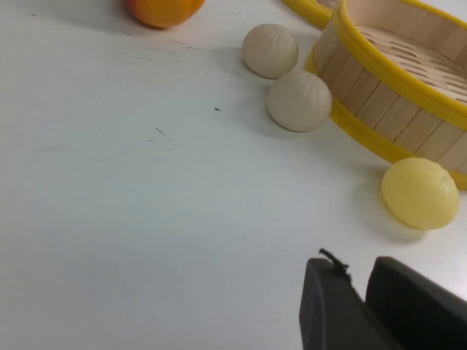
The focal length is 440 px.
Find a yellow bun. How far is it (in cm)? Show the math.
Position in the image: (420, 193)
Edges: (420, 158), (420, 229)
Size in the image = 229 - 158 = 71 px
Physical size ~ 5.1 cm
Depth = focal length * physical size / size in the image = 440 * 5.1 / 71 = 31.6 cm
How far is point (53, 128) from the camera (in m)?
0.28
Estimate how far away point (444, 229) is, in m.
0.33
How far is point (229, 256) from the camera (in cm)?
25.1
